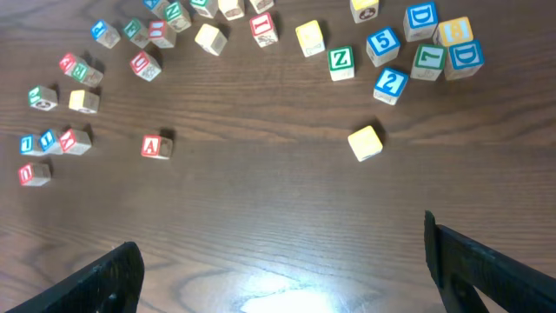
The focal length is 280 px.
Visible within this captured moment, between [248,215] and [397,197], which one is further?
[248,215]

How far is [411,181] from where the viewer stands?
1.104 ft

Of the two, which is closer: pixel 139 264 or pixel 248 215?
pixel 139 264

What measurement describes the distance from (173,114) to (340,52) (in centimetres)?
26.9

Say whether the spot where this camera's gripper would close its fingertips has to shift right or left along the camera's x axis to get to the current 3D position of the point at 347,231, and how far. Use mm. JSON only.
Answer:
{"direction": "right", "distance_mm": 90}

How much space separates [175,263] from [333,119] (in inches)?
11.92

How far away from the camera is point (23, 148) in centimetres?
48.8

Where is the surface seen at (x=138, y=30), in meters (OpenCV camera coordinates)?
(-0.221, -0.200, 0.451)

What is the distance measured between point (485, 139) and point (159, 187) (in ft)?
1.446

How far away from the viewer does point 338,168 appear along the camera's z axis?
0.363 metres

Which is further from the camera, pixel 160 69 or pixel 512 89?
pixel 160 69

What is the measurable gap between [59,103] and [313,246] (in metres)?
0.526

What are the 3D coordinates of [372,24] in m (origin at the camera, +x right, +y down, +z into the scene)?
(0.131, -0.176, 0.378)

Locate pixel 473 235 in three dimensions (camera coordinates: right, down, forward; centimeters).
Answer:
(22.0, 8.9, 31.0)

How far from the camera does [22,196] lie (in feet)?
1.683

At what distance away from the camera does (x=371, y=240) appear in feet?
1.112

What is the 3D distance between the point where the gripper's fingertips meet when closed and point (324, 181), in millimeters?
278

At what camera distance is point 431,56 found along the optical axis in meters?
0.323

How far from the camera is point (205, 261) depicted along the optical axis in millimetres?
394

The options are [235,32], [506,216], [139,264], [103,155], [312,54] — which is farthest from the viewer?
[103,155]

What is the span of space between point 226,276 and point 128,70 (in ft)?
1.242

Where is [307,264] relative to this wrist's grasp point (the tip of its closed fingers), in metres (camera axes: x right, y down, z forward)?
(0.041, 0.104, 0.260)

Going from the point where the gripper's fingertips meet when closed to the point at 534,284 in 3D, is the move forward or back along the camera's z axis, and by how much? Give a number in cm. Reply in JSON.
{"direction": "back", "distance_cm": 3.7}

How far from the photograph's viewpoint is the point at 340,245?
34.8cm

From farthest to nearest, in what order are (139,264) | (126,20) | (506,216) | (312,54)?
(126,20) → (312,54) → (506,216) → (139,264)

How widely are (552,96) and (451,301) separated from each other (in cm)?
36.0

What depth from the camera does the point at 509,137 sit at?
316 mm
